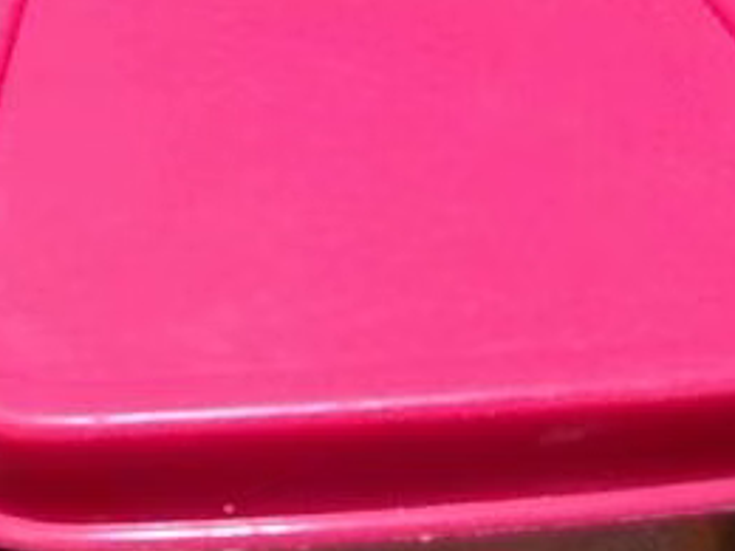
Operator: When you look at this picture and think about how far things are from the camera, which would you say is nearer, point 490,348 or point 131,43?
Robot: Point 490,348 is closer.
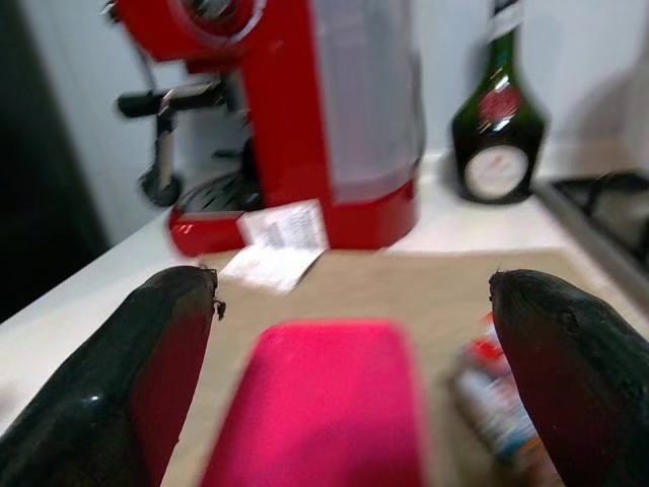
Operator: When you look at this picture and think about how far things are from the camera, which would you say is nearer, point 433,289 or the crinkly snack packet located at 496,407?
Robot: The crinkly snack packet located at 496,407 is closer.
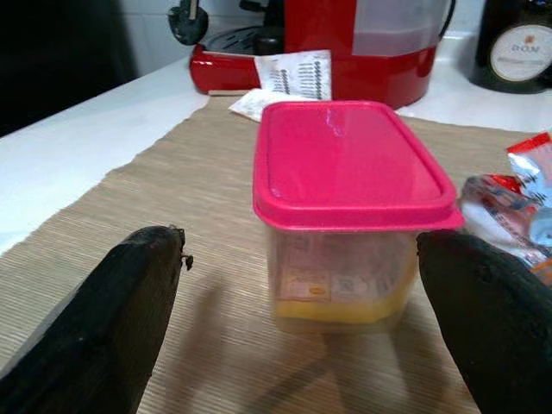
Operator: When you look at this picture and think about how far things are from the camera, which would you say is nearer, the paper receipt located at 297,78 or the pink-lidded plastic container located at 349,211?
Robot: The pink-lidded plastic container is closer.
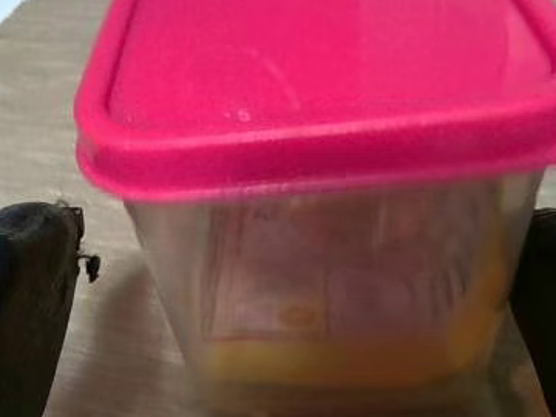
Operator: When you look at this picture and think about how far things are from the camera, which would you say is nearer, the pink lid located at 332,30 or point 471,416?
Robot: The pink lid located at 332,30 is closer.
